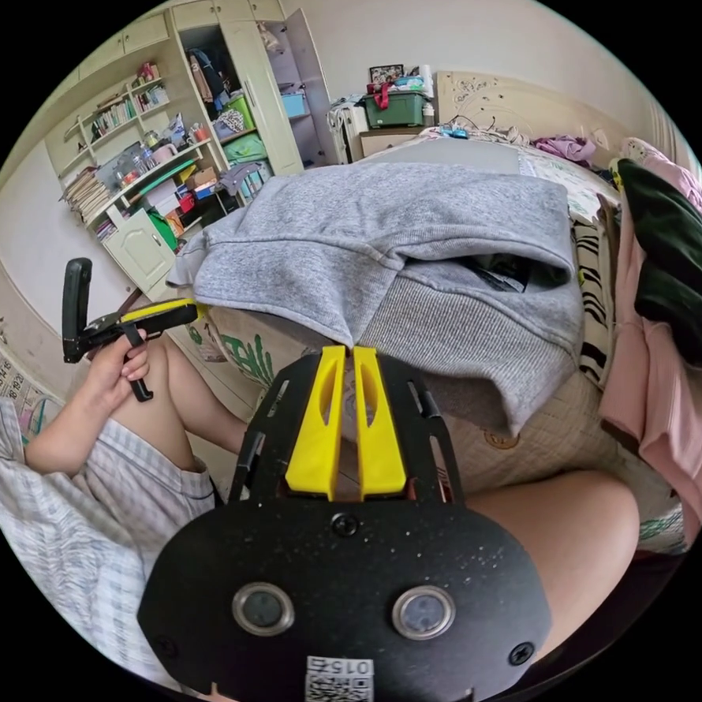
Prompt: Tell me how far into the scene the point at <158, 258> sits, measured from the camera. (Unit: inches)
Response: Its depth is about 57.2 inches.

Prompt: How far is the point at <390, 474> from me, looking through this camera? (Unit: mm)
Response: Depth: 61 millimeters.

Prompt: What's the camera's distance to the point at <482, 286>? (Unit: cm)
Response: It's roughly 15.2 centimeters from the lens.

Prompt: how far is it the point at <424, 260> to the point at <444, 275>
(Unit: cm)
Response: Looks like 2.6 centimeters.

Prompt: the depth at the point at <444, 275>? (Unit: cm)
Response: Around 16.6 centimeters.

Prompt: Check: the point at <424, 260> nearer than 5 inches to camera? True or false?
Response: false

